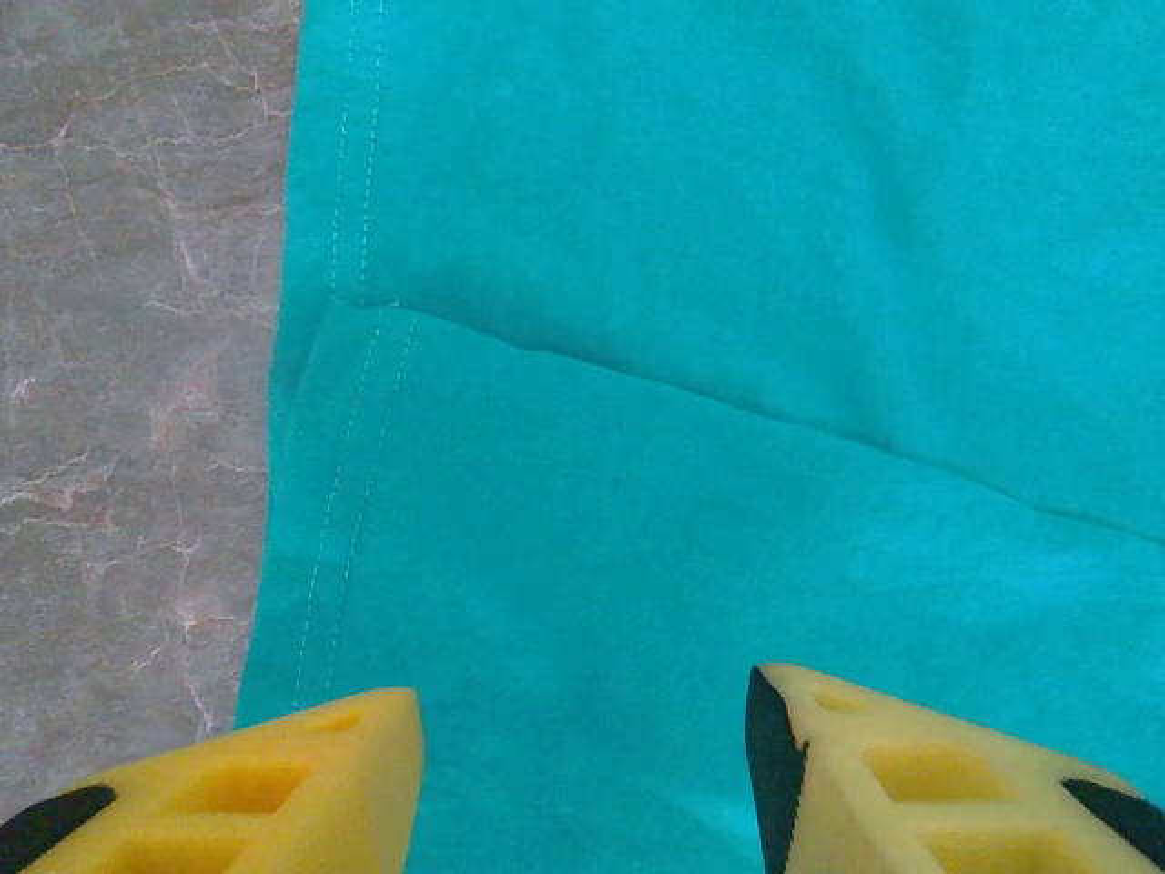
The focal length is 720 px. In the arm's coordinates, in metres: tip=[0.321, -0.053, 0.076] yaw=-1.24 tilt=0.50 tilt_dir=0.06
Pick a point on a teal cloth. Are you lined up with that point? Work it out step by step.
Teal cloth: pixel (721, 337)
Spot straight below the gripper: (543, 605)
Error right in the picture ≈ 0.040 m
Error up in the picture ≈ 0.059 m
Picture right, in the arm's axes = (cos(yaw), sin(yaw)) = (cos(-1.24), sin(-1.24)) = (0.325, -0.946)
Picture up, in the arm's axes = (-sin(yaw), cos(yaw)) = (0.946, 0.325)
Move = error right × picture right + error up × picture up = 0.040 × (0.325, -0.946) + 0.059 × (0.946, 0.325) = (0.069, -0.019) m
New position = tip + move = (0.321, -0.053) + (0.069, -0.019) = (0.390, -0.072) m
Length of the move = √(0.069² + (-0.019)²) = 0.072 m
Lined up (within 0.02 m)? 0.072 ≥ 0.02, so no
